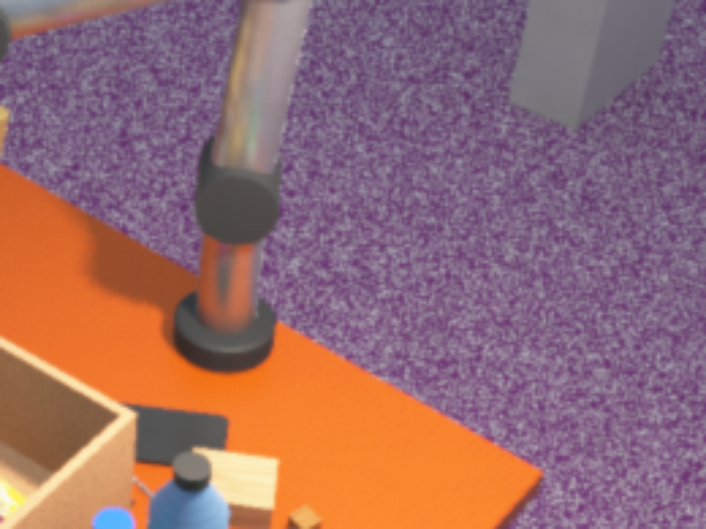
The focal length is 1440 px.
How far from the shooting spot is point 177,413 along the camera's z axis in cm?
136.5

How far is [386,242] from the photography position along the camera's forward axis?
2832mm

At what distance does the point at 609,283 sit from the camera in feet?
9.26

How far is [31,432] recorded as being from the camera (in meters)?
1.28
